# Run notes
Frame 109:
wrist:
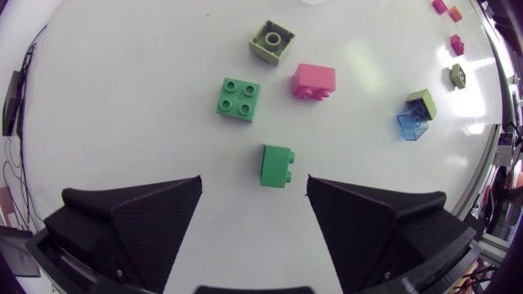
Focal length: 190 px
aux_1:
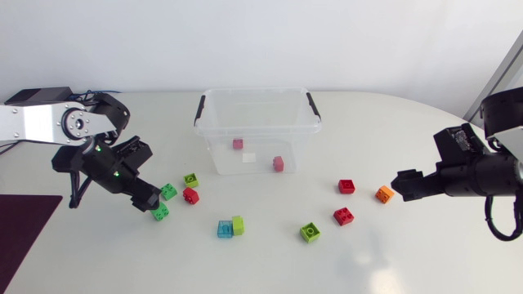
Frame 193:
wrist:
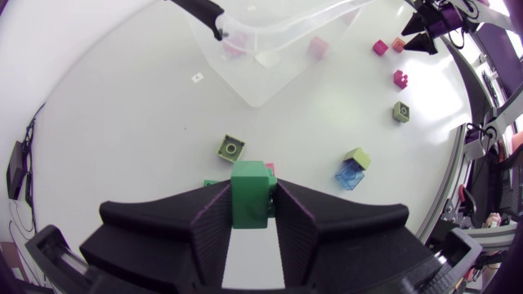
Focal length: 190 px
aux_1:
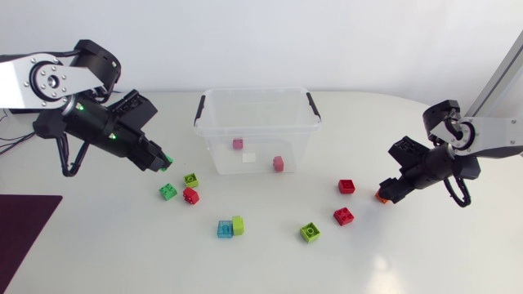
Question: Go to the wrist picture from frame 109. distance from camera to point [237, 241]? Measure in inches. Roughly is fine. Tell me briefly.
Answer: Its depth is about 7 inches.

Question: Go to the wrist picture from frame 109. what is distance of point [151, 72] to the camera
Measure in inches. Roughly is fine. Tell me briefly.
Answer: Roughly 7 inches.

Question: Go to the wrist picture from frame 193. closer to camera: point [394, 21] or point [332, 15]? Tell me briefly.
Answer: Going with point [332, 15].

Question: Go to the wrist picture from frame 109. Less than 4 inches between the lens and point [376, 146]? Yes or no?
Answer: No.

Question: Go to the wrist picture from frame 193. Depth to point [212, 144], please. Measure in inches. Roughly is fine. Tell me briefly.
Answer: About 11 inches from the camera.

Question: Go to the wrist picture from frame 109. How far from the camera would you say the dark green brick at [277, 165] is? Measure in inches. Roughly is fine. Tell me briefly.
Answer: 5 inches.

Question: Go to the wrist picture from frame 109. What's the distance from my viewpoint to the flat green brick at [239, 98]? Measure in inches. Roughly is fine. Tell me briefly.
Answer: I'd estimate 6 inches.

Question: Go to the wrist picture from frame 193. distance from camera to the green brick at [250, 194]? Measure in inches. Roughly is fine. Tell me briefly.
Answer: That's 4 inches.

